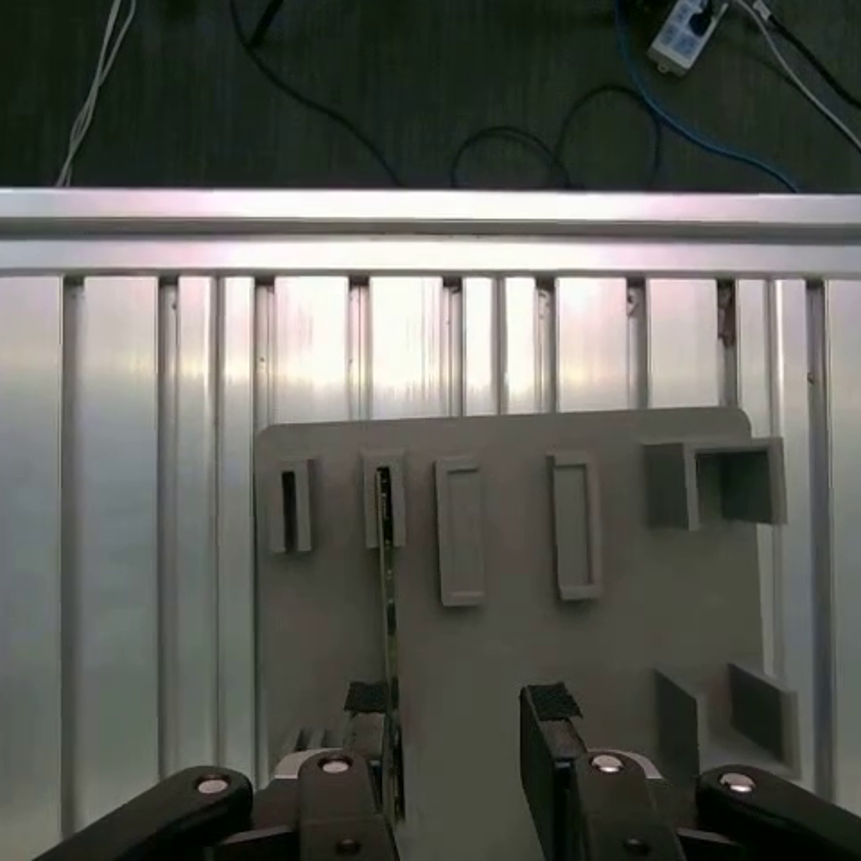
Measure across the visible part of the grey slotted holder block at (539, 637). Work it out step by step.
Physical size ≈ 20.7 cm
Opposite edges: (259, 649), (759, 628)
Size in pixels = √((759 - 259)² + (649 - 628)²) = 500 px
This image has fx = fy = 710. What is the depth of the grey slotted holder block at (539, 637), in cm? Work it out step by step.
Distance from the camera = focal length × physical size / size in pixels = 710 × 20.7 / 500 = 29.4 cm
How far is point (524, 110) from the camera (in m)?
1.15
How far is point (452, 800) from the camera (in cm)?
28.8
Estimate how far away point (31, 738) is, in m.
0.29
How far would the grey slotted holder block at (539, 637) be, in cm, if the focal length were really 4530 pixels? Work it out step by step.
Distance from the camera = focal length × physical size / size in pixels = 4530 × 20.7 / 500 = 187.5 cm
